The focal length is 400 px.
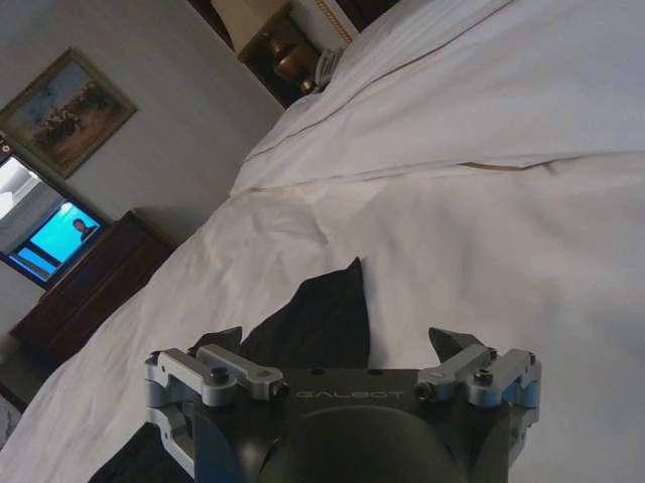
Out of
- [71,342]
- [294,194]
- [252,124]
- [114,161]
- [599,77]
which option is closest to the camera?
[599,77]

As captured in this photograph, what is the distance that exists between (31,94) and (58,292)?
1523 mm

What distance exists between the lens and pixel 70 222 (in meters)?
3.13

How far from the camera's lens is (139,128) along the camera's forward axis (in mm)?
3240

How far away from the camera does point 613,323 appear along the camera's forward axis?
0.692ft

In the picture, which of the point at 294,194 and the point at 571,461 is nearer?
the point at 571,461

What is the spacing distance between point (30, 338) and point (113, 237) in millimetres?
884

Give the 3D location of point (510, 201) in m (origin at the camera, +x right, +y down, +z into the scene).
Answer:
(0.168, -0.037, 0.342)

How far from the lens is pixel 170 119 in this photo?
3.31 meters

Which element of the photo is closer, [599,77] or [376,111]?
[599,77]

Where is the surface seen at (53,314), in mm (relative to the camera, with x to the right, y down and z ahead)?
(-1854, 493, 2749)

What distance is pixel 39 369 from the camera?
112.05 inches

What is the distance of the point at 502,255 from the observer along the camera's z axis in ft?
1.00

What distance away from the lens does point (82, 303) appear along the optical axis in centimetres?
280.2

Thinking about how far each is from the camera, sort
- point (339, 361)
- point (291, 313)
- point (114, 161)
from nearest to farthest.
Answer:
point (339, 361) < point (291, 313) < point (114, 161)

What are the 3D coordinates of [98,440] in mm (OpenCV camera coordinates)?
(-359, 321, 640)

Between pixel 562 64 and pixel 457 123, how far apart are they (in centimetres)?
10.0

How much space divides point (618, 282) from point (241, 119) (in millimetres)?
3589

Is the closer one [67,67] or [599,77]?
[599,77]

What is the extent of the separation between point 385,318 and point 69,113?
352.4 cm

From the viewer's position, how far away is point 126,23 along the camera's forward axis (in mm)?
3111

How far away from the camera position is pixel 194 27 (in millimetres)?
3289

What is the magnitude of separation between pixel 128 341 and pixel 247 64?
2.99m
